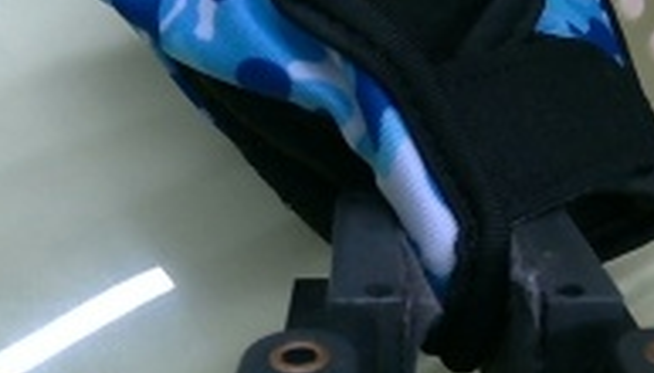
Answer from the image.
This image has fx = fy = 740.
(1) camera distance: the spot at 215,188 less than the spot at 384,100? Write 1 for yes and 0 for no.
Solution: 0
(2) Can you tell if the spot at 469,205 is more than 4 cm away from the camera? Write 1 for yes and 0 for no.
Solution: 1
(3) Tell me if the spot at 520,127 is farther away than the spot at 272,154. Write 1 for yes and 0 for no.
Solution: 0
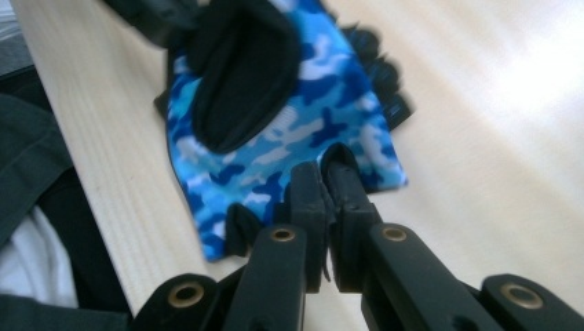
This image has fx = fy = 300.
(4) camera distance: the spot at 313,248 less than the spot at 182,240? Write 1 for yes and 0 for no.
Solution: 1
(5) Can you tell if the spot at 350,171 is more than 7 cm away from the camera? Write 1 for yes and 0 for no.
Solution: 1
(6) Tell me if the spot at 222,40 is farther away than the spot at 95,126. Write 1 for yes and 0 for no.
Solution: 0
